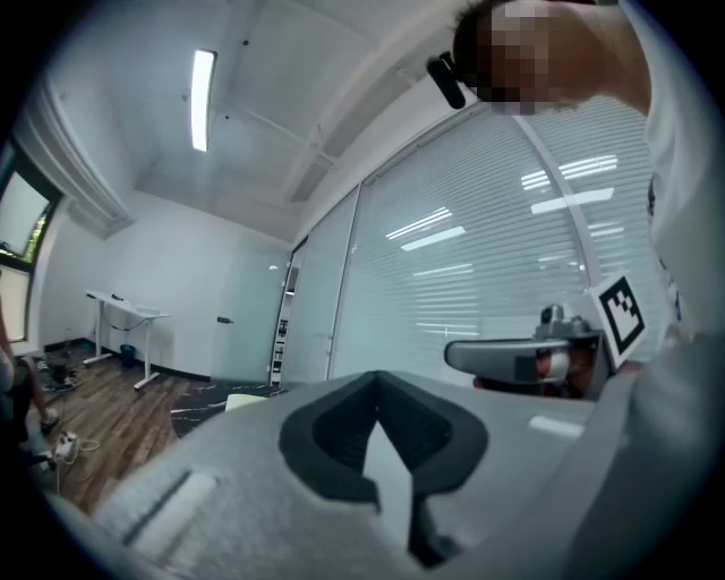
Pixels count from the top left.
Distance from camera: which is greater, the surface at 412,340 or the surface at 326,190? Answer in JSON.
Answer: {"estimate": "surface at 326,190"}
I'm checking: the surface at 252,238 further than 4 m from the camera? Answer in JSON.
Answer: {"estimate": false}
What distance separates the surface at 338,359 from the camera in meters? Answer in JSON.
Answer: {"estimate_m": 0.91}
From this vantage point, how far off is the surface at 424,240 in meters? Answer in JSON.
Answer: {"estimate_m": 0.68}
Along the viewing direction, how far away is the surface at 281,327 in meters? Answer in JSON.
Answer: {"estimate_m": 2.71}
